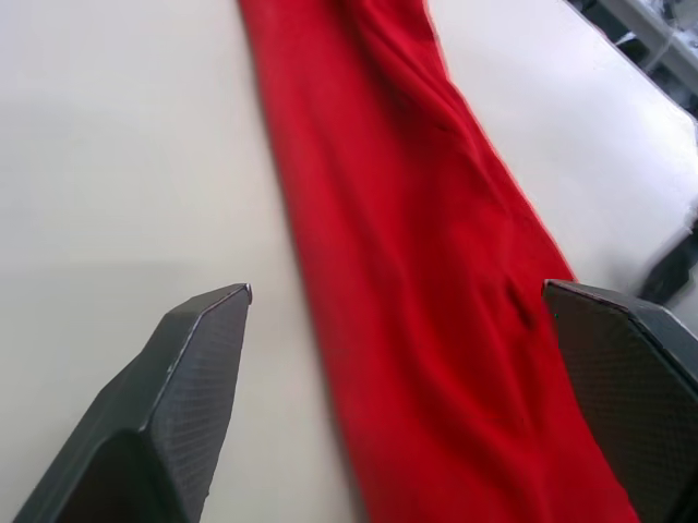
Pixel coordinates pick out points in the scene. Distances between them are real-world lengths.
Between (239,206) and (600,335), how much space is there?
111 millimetres

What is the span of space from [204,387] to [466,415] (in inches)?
3.33

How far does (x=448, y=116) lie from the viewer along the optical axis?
0.650ft

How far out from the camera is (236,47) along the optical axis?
18.3 cm

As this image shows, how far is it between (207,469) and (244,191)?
0.323 feet

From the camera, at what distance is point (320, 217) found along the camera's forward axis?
6.06 inches

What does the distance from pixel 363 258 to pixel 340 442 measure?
0.061 metres

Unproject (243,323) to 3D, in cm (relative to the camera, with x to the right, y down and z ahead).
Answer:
(-2.4, 1.3, 9.6)

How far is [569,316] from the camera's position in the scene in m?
0.088

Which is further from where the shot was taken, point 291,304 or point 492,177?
point 492,177

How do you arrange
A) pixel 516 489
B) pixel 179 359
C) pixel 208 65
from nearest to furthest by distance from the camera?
pixel 179 359 → pixel 516 489 → pixel 208 65

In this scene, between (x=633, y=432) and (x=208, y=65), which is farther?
(x=208, y=65)

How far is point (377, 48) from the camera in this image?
0.719 feet

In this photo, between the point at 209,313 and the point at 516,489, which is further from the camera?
the point at 516,489

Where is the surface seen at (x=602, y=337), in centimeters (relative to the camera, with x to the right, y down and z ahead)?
(4.6, 1.3, 7.6)

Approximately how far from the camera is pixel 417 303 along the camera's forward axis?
14.7 centimetres

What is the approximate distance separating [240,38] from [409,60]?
0.086 meters

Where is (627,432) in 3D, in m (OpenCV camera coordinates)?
(0.046, 0.028, 0.069)

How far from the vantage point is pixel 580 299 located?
8.4 centimetres

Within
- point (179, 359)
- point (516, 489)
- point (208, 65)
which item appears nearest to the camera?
point (179, 359)

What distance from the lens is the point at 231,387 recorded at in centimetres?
8.6

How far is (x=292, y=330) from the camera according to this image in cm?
12.8

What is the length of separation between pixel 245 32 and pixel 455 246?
13.3 centimetres
